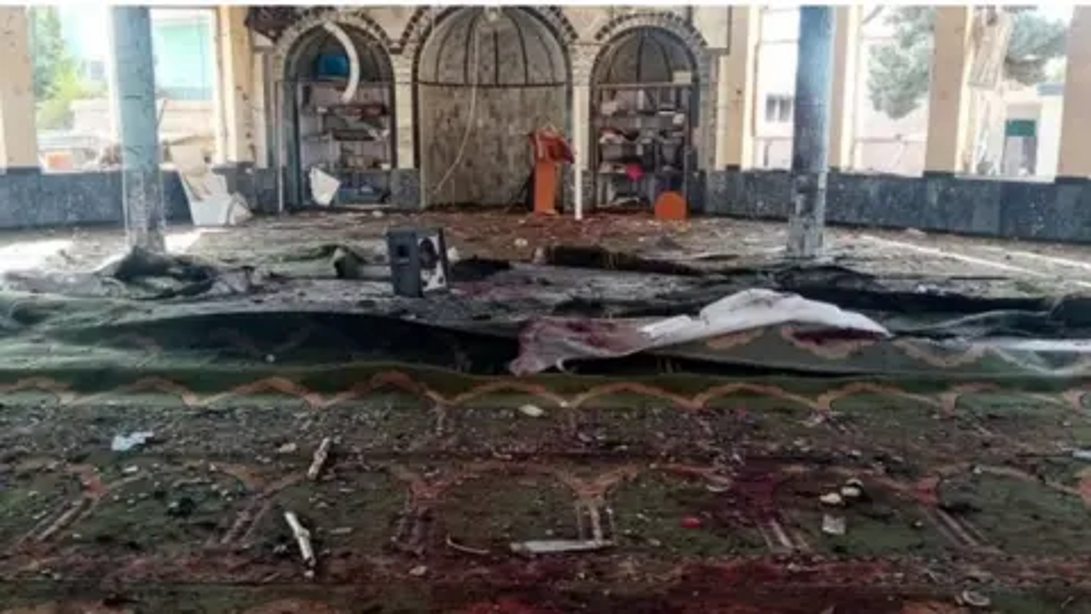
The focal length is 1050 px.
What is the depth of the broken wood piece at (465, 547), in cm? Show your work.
Opposite edges: (444, 539), (488, 555)
Real size ≈ 14.6 cm
Apparent size = √((488 - 444)² + (555 - 539)²) = 47 px
Distance from the camera = focal length × real size / apparent size = 1050 × 14.6 / 47 = 326.2 cm
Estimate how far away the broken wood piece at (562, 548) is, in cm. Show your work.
Opposite edges: (510, 548), (613, 544)
Real size ≈ 32.4 cm
Apparent size = √((613 - 510)² + (548 - 544)²) = 103 px
Distance from the camera = focal length × real size / apparent size = 1050 × 32.4 / 103 = 330.3 cm
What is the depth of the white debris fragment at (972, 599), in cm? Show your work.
Opposite edges: (957, 596), (991, 602)
Real size ≈ 9.8 cm
Apparent size = √((991 - 957)² + (602 - 596)²) = 35 px
Distance from the camera = focal length × real size / apparent size = 1050 × 9.8 / 35 = 294.0 cm
